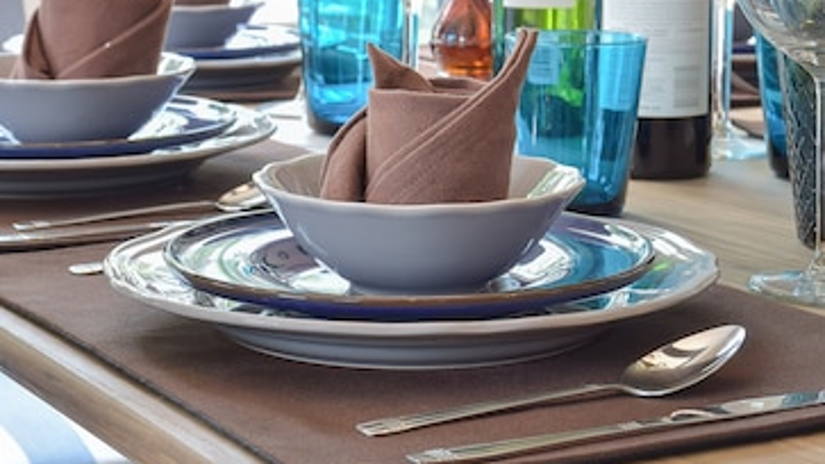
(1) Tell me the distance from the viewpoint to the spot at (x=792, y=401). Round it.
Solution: 136 centimetres
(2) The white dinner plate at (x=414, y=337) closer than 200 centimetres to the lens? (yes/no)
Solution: yes
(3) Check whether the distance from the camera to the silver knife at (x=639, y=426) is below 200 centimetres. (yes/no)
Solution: yes
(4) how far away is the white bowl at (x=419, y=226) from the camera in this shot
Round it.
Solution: 144 centimetres
